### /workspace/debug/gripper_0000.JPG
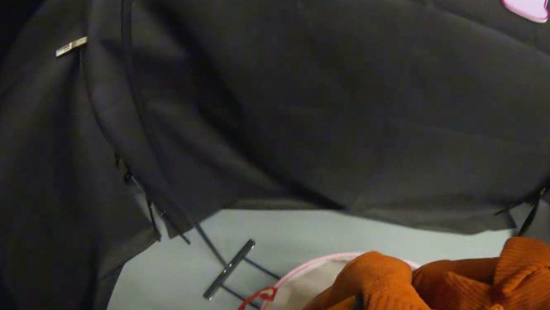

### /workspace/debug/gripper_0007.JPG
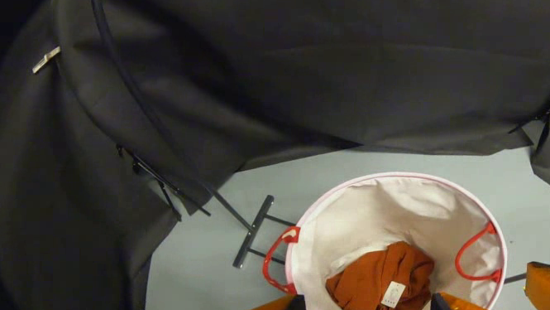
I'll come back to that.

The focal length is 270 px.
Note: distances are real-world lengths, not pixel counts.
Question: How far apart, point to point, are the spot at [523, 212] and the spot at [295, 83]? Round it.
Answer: roughly 101 cm

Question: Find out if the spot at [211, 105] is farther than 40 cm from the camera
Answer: yes

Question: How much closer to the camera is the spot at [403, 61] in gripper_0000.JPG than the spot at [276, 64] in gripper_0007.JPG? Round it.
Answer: 15 cm

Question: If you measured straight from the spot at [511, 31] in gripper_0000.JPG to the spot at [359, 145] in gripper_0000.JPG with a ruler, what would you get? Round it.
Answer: roughly 53 cm

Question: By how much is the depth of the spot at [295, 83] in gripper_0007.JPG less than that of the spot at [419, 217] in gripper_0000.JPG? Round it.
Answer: 12 cm

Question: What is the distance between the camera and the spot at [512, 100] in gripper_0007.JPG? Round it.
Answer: roughly 57 cm

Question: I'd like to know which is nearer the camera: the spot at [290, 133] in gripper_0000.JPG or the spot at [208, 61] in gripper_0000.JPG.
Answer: the spot at [208, 61] in gripper_0000.JPG

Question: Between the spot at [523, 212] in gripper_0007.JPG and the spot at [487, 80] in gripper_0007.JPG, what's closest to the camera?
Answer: the spot at [487, 80] in gripper_0007.JPG

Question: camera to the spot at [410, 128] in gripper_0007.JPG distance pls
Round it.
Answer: roughly 75 cm

